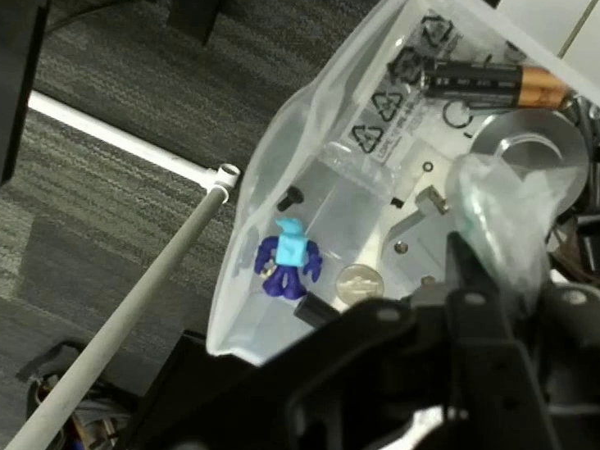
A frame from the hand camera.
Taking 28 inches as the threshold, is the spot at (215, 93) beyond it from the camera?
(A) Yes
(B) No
A
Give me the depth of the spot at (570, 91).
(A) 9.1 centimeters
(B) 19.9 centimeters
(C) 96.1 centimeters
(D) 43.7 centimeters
B
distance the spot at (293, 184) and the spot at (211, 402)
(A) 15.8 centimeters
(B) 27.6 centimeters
A
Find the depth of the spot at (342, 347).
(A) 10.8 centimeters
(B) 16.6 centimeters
A
